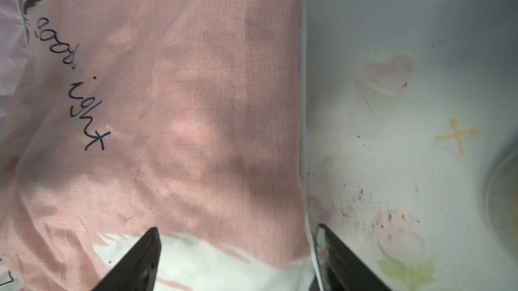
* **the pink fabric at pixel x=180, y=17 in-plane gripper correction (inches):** left 1.4, up 3.2
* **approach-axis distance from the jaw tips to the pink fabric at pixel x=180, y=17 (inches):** 3.7
